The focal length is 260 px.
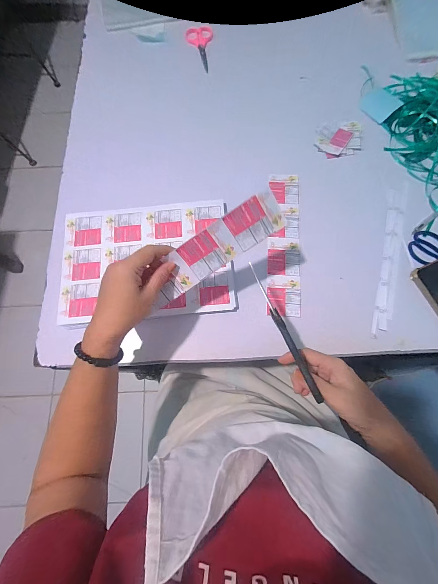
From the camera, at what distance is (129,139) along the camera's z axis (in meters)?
0.584

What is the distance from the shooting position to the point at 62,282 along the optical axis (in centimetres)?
45.6

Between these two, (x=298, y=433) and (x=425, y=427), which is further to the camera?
(x=425, y=427)

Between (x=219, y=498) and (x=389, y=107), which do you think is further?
(x=389, y=107)

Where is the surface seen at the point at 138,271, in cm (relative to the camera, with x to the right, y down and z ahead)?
(-9.8, -2.5, 31.7)

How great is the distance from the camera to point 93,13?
662 millimetres

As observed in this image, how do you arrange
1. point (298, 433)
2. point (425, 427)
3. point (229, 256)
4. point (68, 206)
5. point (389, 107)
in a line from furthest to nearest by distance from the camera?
point (425, 427) > point (389, 107) > point (68, 206) > point (229, 256) > point (298, 433)

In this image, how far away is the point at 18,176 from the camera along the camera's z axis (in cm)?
147.8

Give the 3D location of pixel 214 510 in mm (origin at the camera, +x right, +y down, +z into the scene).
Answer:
(-3, 160, 190)

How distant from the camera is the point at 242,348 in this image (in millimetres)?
438

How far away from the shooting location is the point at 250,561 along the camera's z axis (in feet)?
0.644

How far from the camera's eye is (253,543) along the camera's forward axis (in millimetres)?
206

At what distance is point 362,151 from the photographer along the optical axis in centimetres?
53.7

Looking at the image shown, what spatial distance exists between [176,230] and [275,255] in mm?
186

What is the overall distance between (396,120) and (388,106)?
43mm

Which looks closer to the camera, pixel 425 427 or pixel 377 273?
pixel 377 273

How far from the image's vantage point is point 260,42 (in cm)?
62.2

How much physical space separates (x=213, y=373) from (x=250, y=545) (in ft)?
1.109

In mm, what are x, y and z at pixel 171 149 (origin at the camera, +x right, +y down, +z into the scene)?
(-111, -334, 610)

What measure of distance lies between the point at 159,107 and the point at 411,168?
0.565 metres

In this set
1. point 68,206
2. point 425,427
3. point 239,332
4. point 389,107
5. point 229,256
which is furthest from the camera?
point 425,427

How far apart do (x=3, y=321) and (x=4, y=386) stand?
0.328 m

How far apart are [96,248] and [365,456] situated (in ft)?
1.600
